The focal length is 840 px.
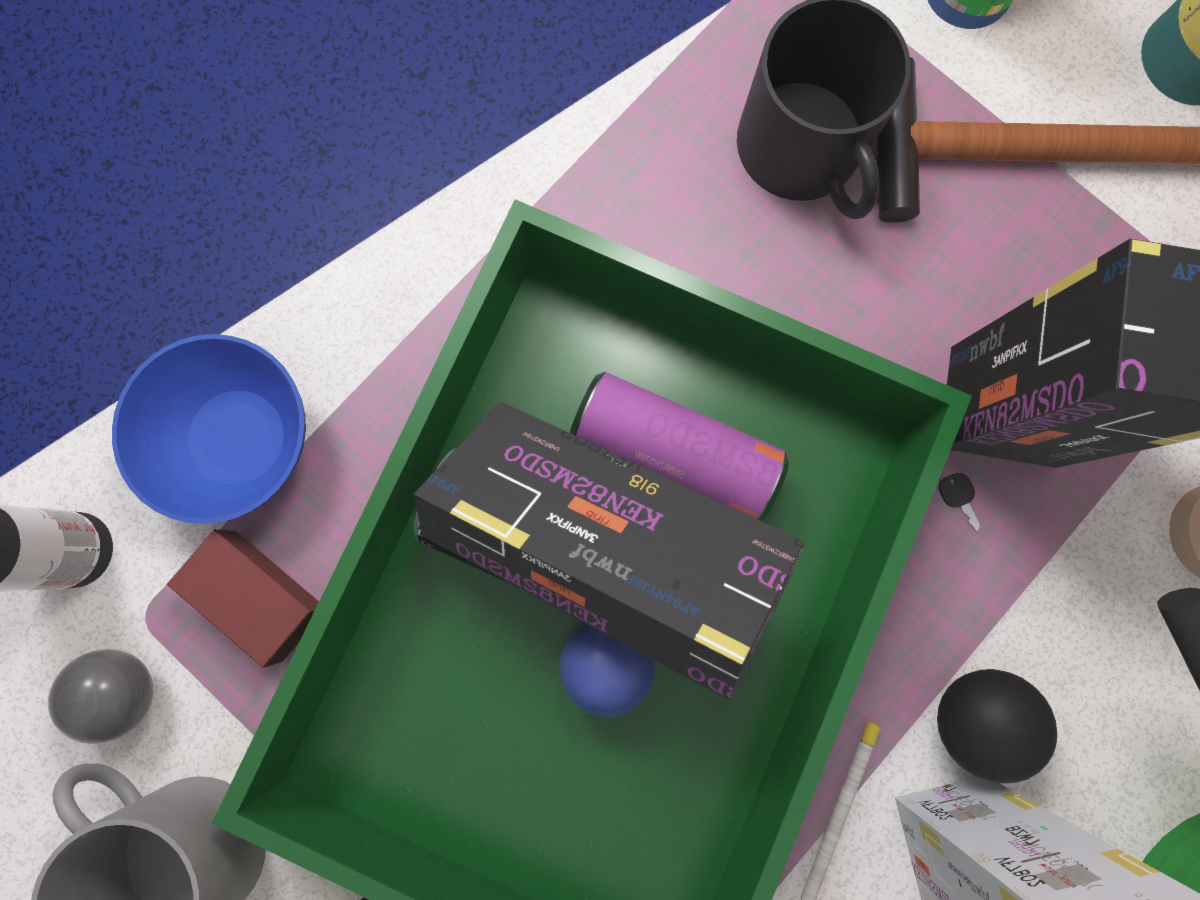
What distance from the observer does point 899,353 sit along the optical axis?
58.1 centimetres

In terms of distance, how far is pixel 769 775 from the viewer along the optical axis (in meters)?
0.528

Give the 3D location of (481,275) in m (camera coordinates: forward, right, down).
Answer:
(0.510, -0.072, -0.106)

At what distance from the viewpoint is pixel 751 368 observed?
0.576 m

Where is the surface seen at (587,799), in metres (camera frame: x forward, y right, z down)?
(0.539, -0.008, 0.224)

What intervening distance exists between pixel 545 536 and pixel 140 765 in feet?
1.069

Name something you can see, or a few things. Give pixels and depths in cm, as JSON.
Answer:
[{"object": "mug", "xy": [824, 88], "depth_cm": 60.2}, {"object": "box", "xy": [611, 544], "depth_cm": 45.0}]

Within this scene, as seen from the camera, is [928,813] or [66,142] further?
[66,142]

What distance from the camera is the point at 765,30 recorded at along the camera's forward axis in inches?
24.11

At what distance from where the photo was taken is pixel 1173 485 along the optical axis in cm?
57.2

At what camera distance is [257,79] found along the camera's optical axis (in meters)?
1.394

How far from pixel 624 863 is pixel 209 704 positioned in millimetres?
288

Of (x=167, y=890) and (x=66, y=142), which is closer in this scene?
(x=167, y=890)

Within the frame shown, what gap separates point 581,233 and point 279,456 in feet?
0.821

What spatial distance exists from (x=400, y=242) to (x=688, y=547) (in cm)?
30.8

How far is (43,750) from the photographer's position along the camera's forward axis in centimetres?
54.7

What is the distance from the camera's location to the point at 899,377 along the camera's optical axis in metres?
0.502

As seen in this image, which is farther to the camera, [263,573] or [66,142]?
[66,142]
